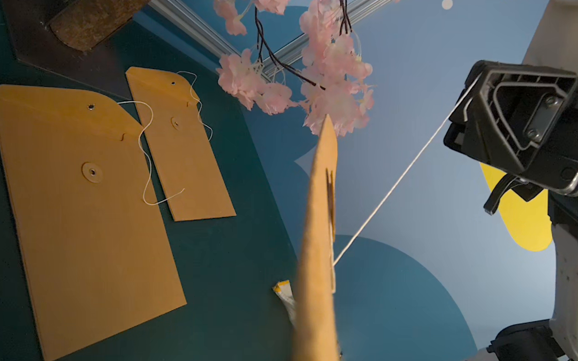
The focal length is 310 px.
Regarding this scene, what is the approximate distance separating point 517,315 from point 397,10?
74.4 centimetres

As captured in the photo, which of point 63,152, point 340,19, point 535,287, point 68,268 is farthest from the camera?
point 535,287

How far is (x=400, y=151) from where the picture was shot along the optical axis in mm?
770

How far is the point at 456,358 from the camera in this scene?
71.9 centimetres

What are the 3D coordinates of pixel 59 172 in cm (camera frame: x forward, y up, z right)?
(32.5, 0.8, -23.2)

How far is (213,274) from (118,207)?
17.3 cm

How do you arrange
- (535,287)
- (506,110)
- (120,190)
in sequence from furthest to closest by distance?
(535,287), (120,190), (506,110)

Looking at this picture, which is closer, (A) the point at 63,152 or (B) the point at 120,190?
(A) the point at 63,152

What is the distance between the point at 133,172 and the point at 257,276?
0.945ft

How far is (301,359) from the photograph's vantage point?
3.19 inches

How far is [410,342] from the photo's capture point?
75.8 cm

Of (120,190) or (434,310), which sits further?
(434,310)

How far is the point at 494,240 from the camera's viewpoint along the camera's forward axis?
27.28 inches

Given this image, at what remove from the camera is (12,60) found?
33.4 cm

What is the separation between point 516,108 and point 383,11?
2.355 feet

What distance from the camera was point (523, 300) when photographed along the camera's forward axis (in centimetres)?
67.0

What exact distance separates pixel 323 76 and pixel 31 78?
0.323m

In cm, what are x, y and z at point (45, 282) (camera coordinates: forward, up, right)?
(27.5, -8.3, -21.0)

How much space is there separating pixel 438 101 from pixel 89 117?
713 millimetres

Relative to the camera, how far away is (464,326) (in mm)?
714

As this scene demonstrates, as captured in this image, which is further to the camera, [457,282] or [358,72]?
[457,282]

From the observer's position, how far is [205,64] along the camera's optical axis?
0.729 metres

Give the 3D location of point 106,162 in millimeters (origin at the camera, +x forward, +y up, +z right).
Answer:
(382, 20, -218)
